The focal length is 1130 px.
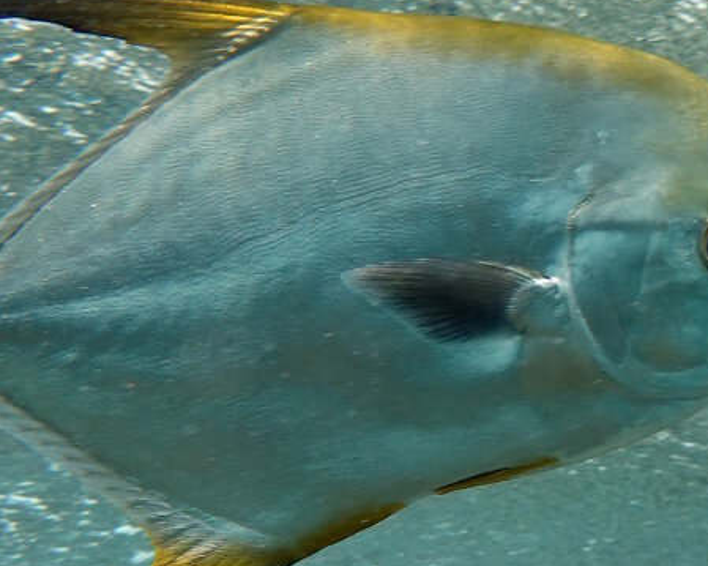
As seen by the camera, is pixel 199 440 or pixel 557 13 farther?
pixel 557 13

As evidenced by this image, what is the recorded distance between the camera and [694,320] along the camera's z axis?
1.41 meters

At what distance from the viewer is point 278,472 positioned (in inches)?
54.5

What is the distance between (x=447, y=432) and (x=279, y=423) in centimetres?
20

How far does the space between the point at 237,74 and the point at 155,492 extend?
57 cm

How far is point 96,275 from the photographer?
146 cm

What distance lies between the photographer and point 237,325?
4.60 feet

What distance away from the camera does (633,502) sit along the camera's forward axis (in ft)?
46.8

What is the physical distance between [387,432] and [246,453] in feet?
0.57

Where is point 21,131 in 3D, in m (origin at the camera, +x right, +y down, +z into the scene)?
(-2.67, -1.22, 8.86)

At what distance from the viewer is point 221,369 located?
1408mm

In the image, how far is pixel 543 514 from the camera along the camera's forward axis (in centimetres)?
1441

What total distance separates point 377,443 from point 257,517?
173 millimetres

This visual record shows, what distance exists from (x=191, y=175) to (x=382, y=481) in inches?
18.2

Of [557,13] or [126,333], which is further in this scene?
[557,13]

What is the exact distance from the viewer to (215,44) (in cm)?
156

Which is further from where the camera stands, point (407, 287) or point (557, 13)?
point (557, 13)

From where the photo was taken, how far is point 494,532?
48.2 feet

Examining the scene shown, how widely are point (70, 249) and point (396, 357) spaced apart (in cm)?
46

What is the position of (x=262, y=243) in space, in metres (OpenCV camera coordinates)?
(-0.12, -0.05, 1.42)

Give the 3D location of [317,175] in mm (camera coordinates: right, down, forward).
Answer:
(-48, -136, 1457)
